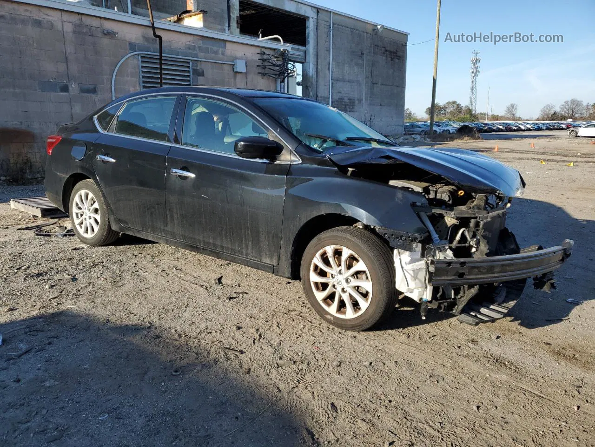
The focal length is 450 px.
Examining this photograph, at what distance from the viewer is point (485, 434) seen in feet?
7.63

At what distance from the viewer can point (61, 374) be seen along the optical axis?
2729 millimetres

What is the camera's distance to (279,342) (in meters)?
3.22

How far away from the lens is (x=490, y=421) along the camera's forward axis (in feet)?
7.98

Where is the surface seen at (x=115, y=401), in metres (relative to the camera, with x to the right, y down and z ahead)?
(-1.00, 0.97, 2.49)

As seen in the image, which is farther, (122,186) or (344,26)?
(344,26)

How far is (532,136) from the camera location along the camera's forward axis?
43.8 meters

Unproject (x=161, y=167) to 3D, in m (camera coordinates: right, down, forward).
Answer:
(-1.29, -0.53, 4.31)

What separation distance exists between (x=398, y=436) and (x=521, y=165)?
14.8 metres

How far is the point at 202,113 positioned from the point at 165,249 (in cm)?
182

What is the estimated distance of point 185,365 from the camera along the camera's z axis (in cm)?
287

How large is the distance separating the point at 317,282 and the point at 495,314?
130 cm

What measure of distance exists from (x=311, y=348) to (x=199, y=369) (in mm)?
777

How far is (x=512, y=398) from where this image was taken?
2639 millimetres

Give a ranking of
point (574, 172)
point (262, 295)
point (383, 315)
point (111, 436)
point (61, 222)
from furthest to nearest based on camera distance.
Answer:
point (574, 172), point (61, 222), point (262, 295), point (383, 315), point (111, 436)

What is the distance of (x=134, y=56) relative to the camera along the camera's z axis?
12.5 m

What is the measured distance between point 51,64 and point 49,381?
10236mm

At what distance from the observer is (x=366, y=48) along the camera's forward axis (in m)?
27.9

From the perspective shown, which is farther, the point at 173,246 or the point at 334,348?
the point at 173,246

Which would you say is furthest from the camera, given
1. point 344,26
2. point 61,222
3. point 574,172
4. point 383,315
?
point 344,26

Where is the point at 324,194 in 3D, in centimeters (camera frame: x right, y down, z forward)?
(20, -22, 340)

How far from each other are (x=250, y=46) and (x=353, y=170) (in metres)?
13.6

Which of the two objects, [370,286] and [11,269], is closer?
[370,286]
